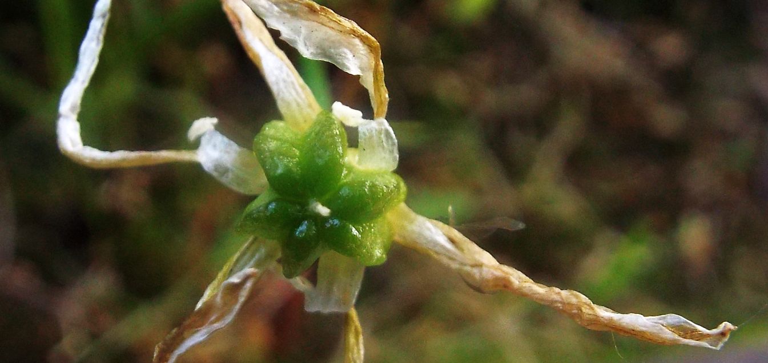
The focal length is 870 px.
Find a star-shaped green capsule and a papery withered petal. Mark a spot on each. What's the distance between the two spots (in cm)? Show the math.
Star-shaped green capsule: at (320, 197), depth ~ 3.2 cm
Papery withered petal: at (541, 294), depth ~ 3.0 cm
Difference across the image ~ 0.8 cm
Depth difference = 3.2 - 3.0 = 0.2 cm
Total distance = sqrt(difference across the image**2 + depth difference**2) = sqrt(0.8**2 + 0.2**2) = 0.8 cm
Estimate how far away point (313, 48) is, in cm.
3.0
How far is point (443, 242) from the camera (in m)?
0.032
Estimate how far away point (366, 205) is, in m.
0.031
